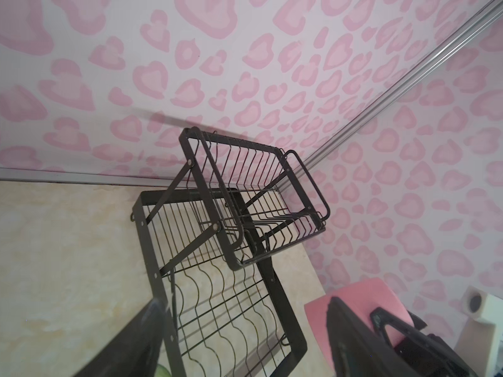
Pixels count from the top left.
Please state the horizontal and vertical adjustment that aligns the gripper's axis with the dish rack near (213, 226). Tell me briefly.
Move 1.4 inches to the left and 2.9 inches down.
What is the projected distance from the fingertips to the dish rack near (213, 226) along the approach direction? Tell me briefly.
Approx. 6.2 inches.
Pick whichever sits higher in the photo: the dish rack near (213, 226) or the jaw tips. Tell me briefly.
In the photo, the dish rack near (213, 226) appears higher than the jaw tips.
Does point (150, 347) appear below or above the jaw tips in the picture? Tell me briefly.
In the picture, point (150, 347) is below the jaw tips.
